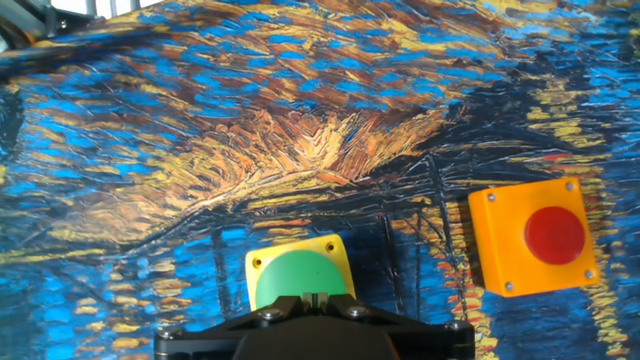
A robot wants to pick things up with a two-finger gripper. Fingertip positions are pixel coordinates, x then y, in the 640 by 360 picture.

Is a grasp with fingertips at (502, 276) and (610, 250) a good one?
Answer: No

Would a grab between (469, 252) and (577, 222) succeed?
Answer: Yes

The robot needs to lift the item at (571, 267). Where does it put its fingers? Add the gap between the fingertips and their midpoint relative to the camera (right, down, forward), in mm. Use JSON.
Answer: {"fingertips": [[465, 244], [579, 228]], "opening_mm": 90, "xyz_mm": [155, 47, 352]}

